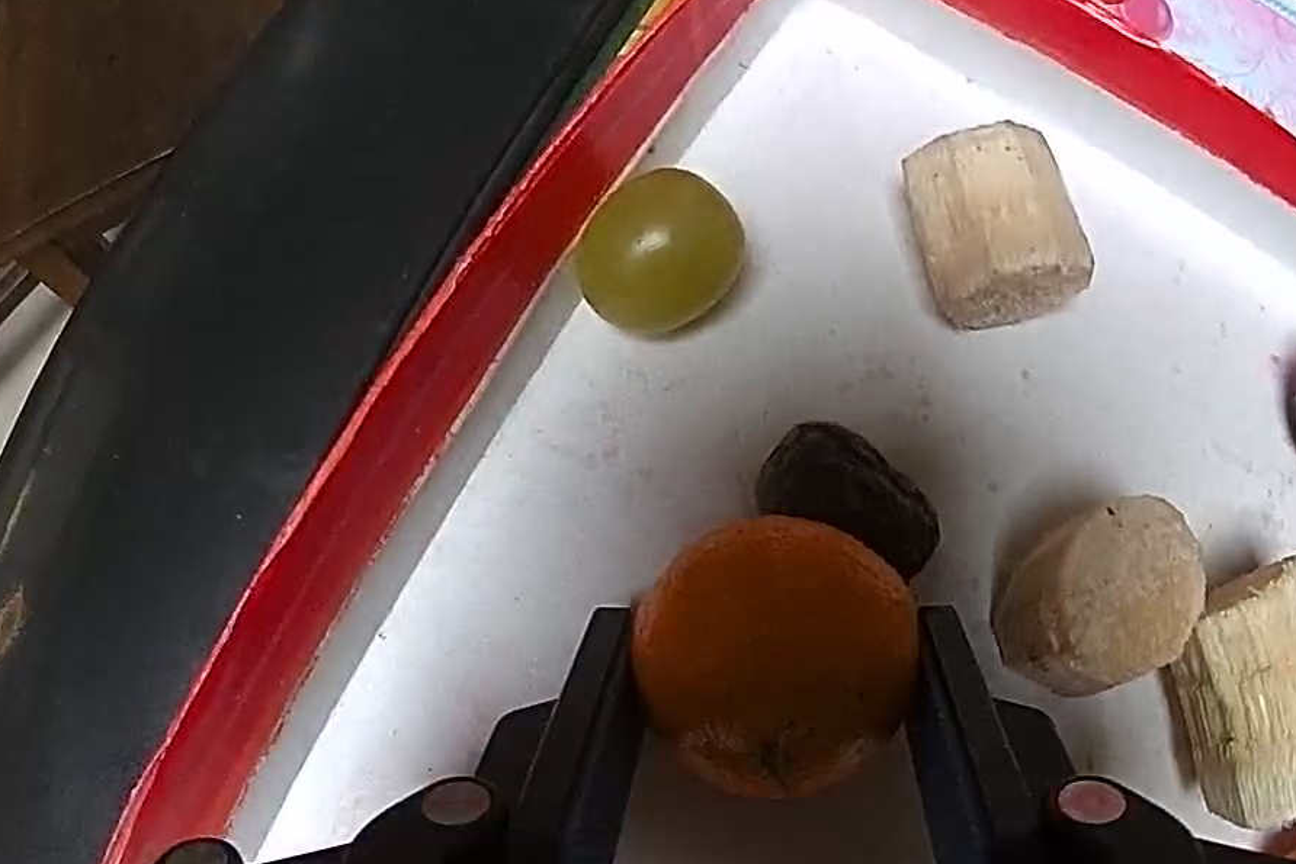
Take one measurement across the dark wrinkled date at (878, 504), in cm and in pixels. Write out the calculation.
Actual span ≈ 2.7 cm
Opposite edges: (767, 454), (940, 532)
Apparent span = √((940 - 767)² + (532 - 454)²) = 190 px
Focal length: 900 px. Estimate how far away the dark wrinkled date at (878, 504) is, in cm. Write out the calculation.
Depth = focal length × actual span / apparent span = 900 × 2.7 / 190 = 12.8 cm
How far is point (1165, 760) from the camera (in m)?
0.132
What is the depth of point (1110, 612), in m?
0.114
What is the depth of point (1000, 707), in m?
0.096
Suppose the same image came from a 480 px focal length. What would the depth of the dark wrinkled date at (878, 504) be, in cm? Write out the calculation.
Depth = focal length × actual span / apparent span = 480 × 2.7 / 190 = 6.8 cm
